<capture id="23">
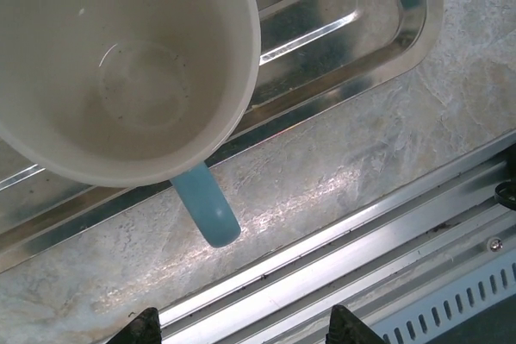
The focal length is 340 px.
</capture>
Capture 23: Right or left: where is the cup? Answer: left
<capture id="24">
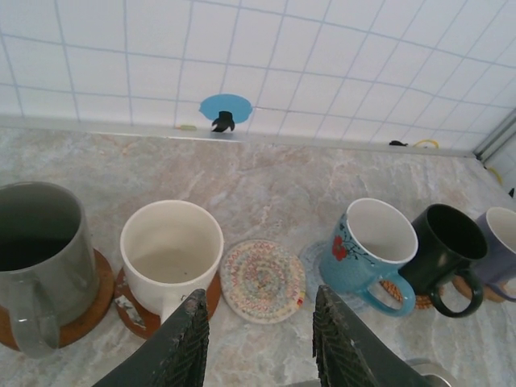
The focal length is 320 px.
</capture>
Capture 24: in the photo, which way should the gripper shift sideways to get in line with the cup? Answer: right
